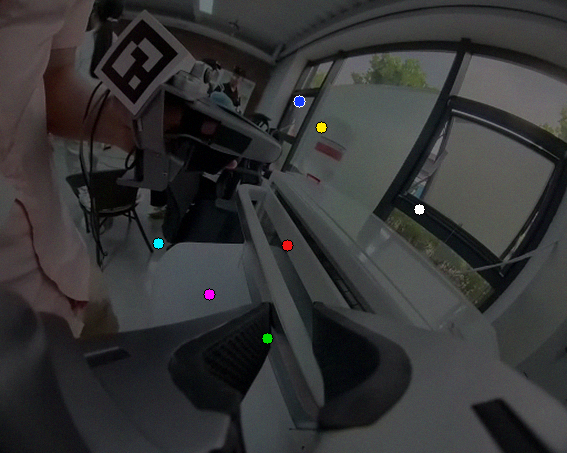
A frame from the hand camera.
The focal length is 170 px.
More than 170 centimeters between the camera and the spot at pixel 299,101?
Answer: Yes
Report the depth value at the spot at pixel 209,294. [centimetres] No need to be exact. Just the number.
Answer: 34
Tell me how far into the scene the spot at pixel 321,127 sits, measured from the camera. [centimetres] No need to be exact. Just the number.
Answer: 100
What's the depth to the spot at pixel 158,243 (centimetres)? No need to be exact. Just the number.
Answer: 114
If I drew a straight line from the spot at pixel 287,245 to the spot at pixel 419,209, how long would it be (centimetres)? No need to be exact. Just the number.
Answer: 116
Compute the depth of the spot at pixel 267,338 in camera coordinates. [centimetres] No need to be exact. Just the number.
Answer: 10
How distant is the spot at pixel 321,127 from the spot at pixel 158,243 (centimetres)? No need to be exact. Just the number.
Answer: 145
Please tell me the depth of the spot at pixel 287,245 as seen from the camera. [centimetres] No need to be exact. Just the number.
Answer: 15
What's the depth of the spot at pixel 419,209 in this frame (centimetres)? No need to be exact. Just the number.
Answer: 90
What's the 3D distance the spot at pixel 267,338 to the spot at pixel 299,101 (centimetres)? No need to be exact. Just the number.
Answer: 321
